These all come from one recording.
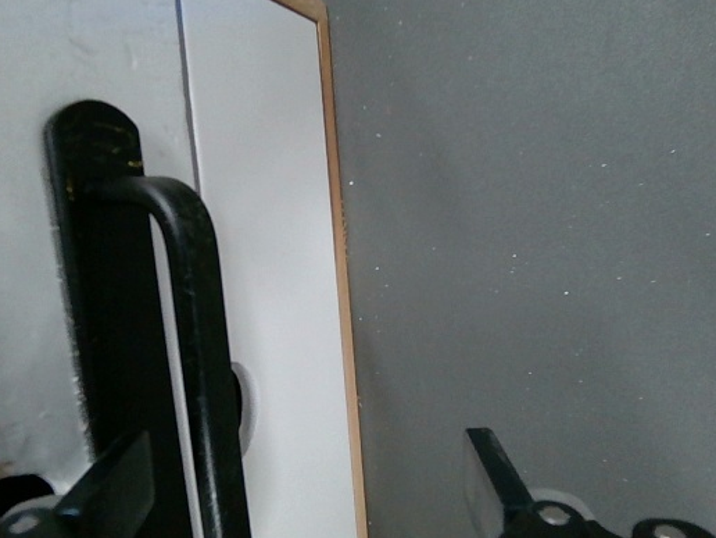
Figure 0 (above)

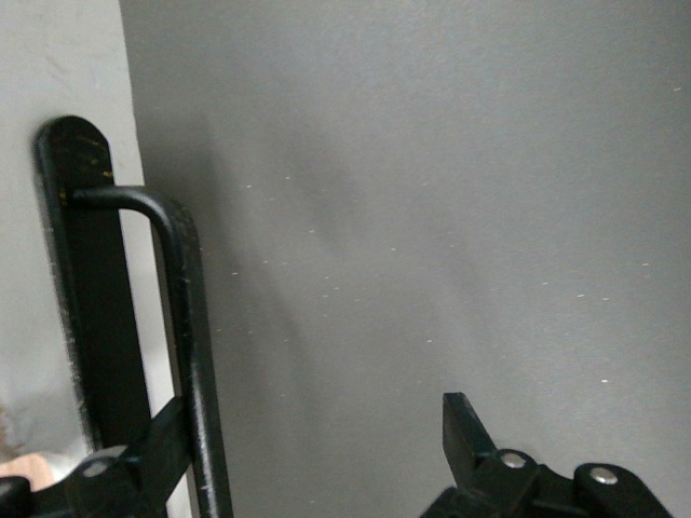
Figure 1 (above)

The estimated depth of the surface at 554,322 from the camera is 10.6 inches.
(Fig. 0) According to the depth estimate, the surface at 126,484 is 5.3 inches from the camera.
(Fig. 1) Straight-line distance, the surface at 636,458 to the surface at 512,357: 4.4 inches.
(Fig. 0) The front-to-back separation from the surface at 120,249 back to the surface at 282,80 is 3.5 inches.
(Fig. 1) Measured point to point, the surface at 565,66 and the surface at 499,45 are 1.6 inches apart.
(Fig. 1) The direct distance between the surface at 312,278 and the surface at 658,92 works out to 9.2 inches.
